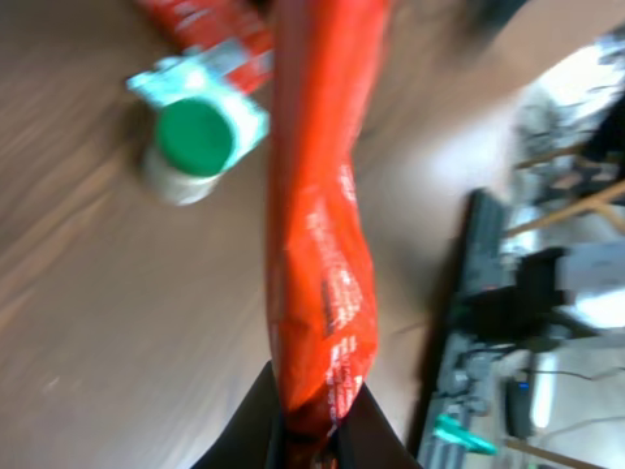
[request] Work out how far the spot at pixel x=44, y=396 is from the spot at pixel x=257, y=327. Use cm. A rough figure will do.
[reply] 18 cm.
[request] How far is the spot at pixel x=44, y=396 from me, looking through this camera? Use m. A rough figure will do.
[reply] 0.31 m.
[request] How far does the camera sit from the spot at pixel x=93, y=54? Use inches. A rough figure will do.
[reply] 16 in.
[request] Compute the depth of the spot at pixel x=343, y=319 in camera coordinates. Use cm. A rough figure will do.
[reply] 7 cm.
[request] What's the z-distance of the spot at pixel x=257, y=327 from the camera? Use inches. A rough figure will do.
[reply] 16 in.
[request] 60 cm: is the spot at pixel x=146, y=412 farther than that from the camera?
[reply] Nope.
